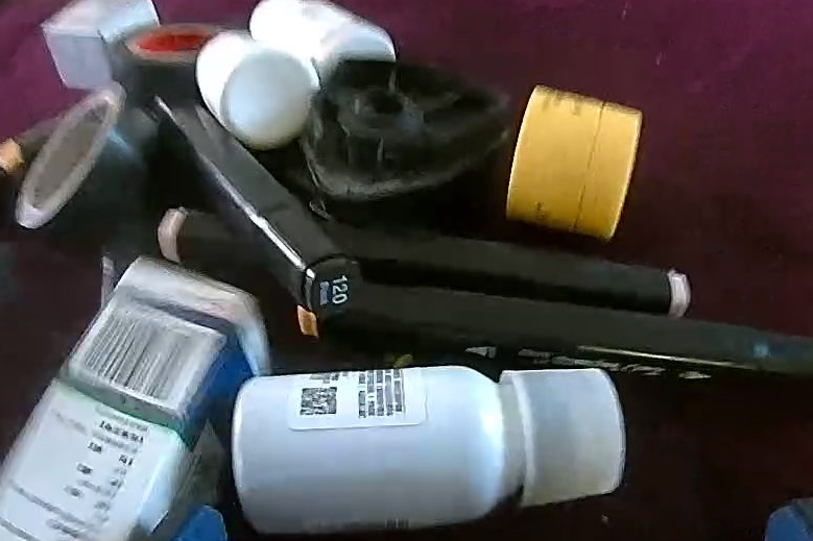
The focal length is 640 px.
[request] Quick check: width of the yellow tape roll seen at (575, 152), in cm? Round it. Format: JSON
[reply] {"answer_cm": 3}
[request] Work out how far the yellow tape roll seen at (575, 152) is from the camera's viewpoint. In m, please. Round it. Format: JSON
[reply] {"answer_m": 0.17}
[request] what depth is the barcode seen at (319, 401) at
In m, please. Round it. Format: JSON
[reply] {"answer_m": 0.12}
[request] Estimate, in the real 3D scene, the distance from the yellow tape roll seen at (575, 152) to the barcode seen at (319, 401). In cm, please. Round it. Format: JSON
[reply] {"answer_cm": 9}
